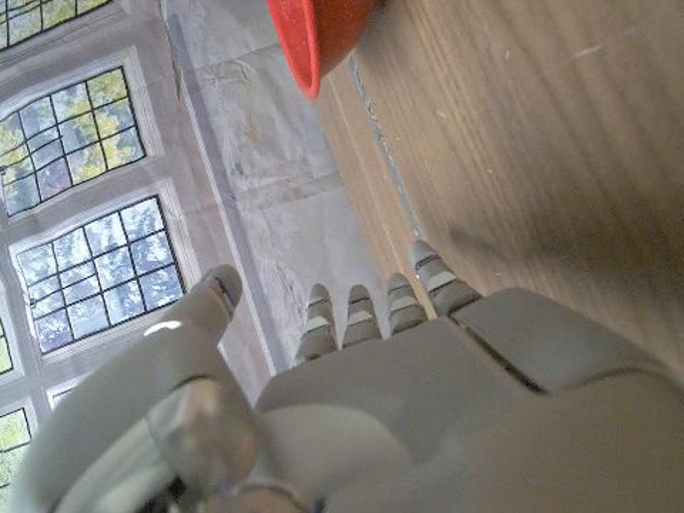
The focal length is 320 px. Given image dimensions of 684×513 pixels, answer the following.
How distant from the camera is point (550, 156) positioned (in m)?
0.114

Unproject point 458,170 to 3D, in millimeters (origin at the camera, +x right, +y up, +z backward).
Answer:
(60, 42, -175)

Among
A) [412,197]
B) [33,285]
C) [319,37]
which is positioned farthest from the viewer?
[33,285]

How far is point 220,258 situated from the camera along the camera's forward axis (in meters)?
0.499

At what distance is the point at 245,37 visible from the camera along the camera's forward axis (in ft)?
1.812

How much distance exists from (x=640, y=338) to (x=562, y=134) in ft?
0.206

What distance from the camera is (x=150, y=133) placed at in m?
0.514

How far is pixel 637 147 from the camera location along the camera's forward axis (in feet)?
0.288

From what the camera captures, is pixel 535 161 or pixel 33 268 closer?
pixel 535 161

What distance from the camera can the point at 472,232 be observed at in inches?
7.23

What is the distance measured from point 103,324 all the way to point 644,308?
0.616 metres

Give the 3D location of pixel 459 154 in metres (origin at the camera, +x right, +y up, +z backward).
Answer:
(0.058, 0.047, -0.169)

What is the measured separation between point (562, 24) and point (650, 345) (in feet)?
0.293

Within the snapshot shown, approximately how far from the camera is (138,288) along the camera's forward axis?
485 millimetres

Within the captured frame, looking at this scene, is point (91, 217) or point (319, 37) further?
point (91, 217)

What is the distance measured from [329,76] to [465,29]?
0.272 meters

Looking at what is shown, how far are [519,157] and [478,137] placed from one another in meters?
0.025

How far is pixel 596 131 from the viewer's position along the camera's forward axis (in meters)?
0.097

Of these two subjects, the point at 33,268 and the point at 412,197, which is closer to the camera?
the point at 412,197

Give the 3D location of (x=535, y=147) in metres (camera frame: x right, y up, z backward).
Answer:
(0.067, 0.035, -0.120)

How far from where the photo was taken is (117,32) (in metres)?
0.535

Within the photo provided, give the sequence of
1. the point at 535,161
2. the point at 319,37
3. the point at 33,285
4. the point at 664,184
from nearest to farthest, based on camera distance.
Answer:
1. the point at 664,184
2. the point at 535,161
3. the point at 319,37
4. the point at 33,285

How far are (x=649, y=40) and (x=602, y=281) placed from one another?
0.064 metres
